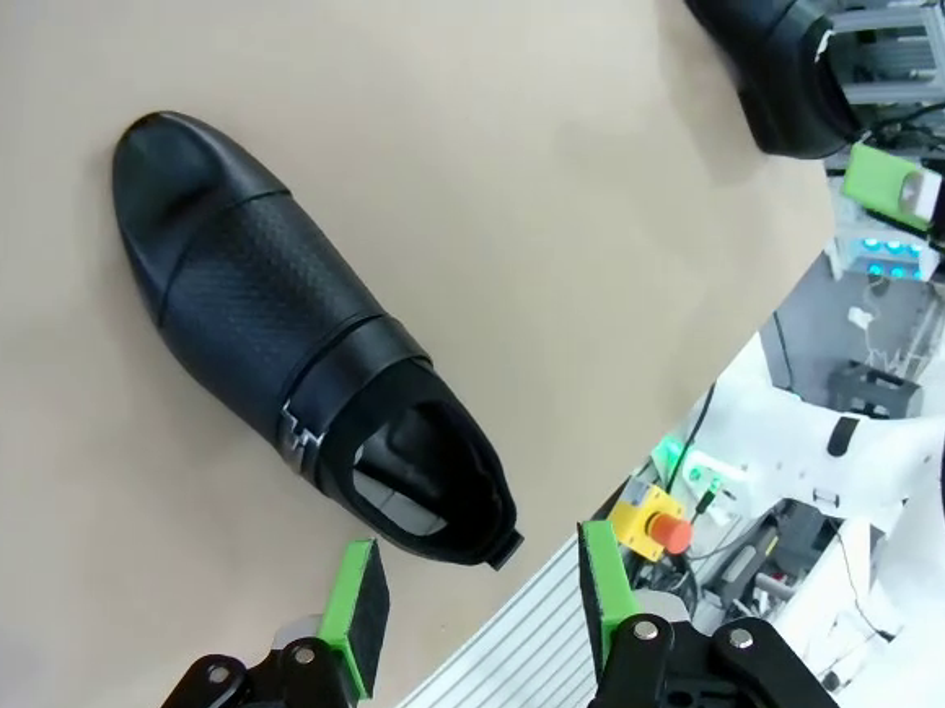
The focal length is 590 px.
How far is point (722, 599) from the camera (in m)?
0.808
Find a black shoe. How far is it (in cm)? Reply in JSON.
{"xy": [256, 305], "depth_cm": 24.0}
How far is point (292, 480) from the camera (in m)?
0.326
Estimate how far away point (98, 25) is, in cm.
20.7
